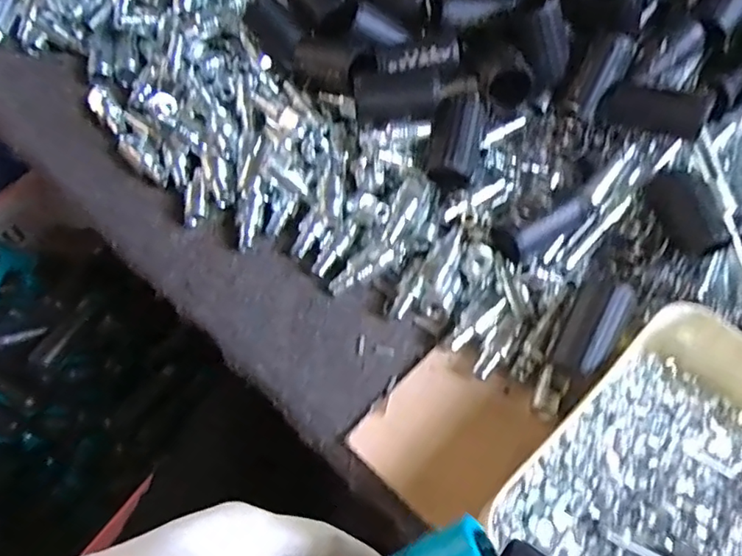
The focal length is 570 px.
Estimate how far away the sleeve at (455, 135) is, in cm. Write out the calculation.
Opposite edges: (464, 92), (447, 189)
True size ≈ 7.1 cm
Size in pixels = √((464 − 447)² + (189 − 92)²) = 98 px
Depth = focal length × true size ÷ size in pixels = 570 × 7.1 ÷ 98 = 41.3 cm
